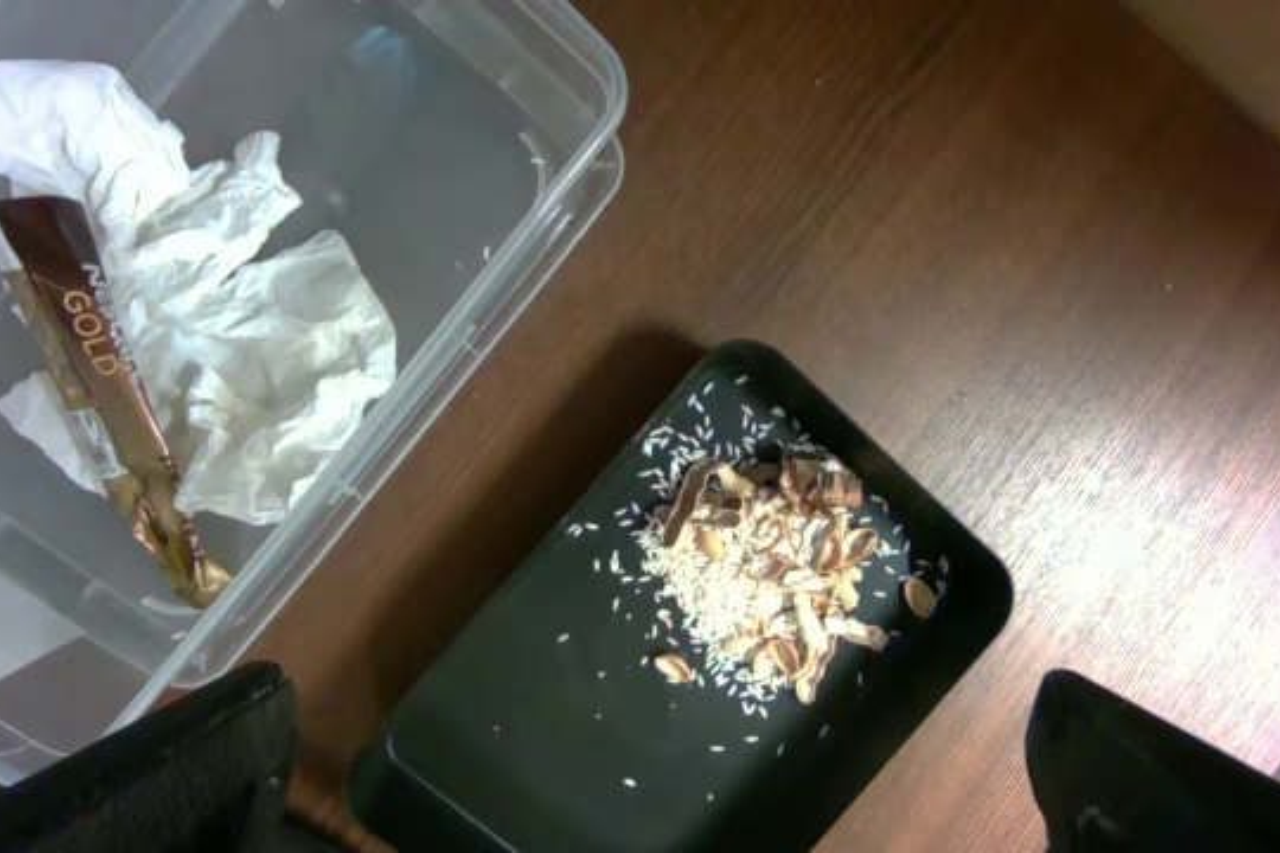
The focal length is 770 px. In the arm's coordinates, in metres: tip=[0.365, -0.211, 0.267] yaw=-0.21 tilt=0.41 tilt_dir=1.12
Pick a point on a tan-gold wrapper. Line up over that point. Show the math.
Tan-gold wrapper: pixel (39, 238)
Where the gripper would land: (601, 482)
Offset right in the picture ≈ -0.206 m
Offset up in the picture ≈ 0.095 m
Picture right, in the arm's axes = (cos(yaw), sin(yaw)) = (cos(-0.21), sin(-0.21)) = (0.978, -0.208)
Picture up, in the arm's axes = (-sin(yaw), cos(yaw)) = (0.208, 0.978)
Move = offset right × picture right + offset up × picture up = -0.206 × (0.978, -0.208) + 0.095 × (0.208, 0.978) = (-0.182, 0.136) m
New position = tip + move = (0.365, -0.211) + (-0.182, 0.136) = (0.183, -0.075) m
Length of the move = √((-0.182)² + 0.136²) = 0.227 m
Lined up already (within 0.02 m)? 0.227 ≥ 0.02, so no
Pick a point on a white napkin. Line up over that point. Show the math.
White napkin: pixel (261, 340)
Where the gripper would land: (601, 482)
Offset right in the picture ≈ -0.144 m
Offset up in the picture ≈ 0.062 m
Picture right, in the arm's axes = (cos(yaw), sin(yaw)) = (cos(-0.21), sin(-0.21)) = (0.978, -0.208)
Picture up, in the arm's axes = (-sin(yaw), cos(yaw)) = (0.208, 0.978)
Move = offset right × picture right + offset up × picture up = -0.144 × (0.978, -0.208) + 0.062 × (0.208, 0.978) = (-0.128, 0.091) m
New position = tip + move = (0.365, -0.211) + (-0.128, 0.091) = (0.237, -0.120) m
Length of the move = √((-0.128)² + 0.091²) = 0.157 m
Lined up already (within 0.02 m)? 0.157 ≥ 0.02, so no
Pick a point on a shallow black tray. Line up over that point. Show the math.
Shallow black tray: pixel (513, 745)
Where the gripper would land: (601, 482)
Offset right in the picture ≈ -0.040 m
Offset up in the picture ≈ -0.127 m
Picture right, in the arm's axes = (cos(yaw), sin(yaw)) = (cos(-0.21), sin(-0.21)) = (0.978, -0.208)
Picture up, in the arm's axes = (-sin(yaw), cos(yaw)) = (0.208, 0.978)
Move = offset right × picture right + offset up × picture up = -0.040 × (0.978, -0.208) + (-0.127) × (0.208, 0.978) = (-0.066, -0.116) m
New position = tip + move = (0.365, -0.211) + (-0.066, -0.116) = (0.299, -0.327) m
Length of the move = √((-0.066)² + (-0.116)²) = 0.133 m
Lined up already (within 0.02 m)? 0.133 ≥ 0.02, so no
